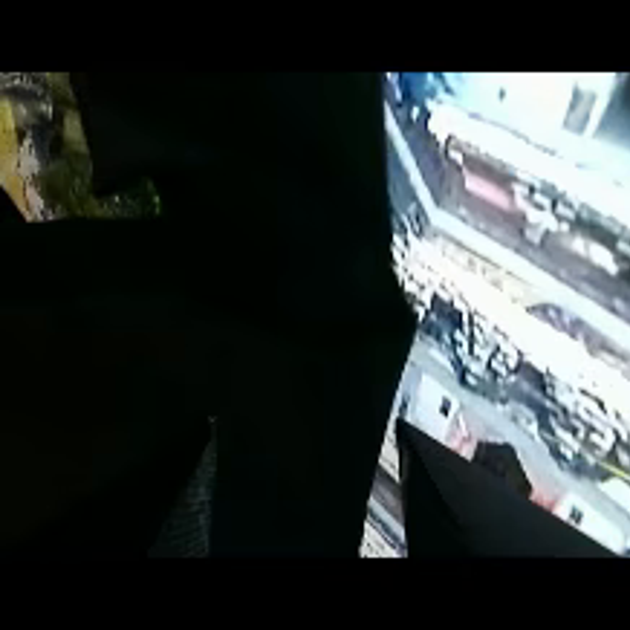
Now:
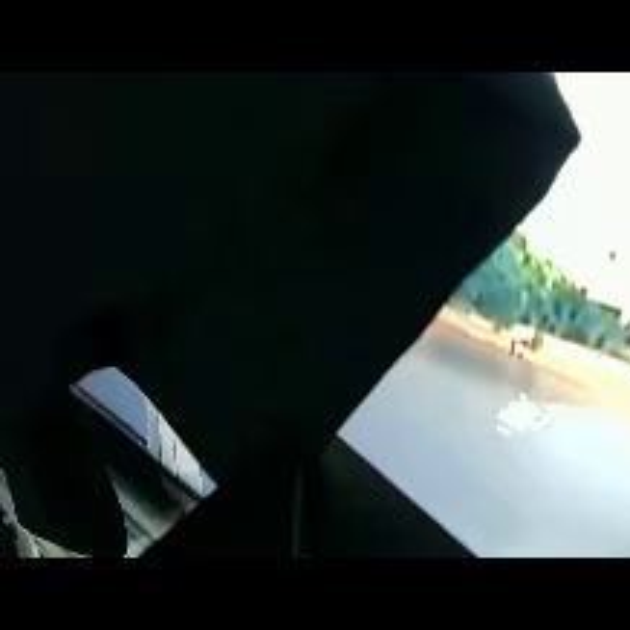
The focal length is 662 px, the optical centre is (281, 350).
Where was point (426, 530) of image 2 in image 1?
on the gripper
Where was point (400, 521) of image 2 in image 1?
on the gripper
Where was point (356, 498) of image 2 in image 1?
on the gripper
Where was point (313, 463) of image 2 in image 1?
on the gripper
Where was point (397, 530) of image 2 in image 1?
on the gripper
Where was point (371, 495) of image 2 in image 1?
on the gripper
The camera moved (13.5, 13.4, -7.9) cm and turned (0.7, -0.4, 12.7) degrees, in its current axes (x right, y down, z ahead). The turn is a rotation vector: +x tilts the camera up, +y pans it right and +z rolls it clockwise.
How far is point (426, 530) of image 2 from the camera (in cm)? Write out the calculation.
Same point in image 1: it moves with the camera, so can't triangulate
Depth ~ 11.1 cm
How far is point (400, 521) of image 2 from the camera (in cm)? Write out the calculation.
Same point in image 1: it moves with the camera, so can't triangulate
Depth ~ 11.2 cm
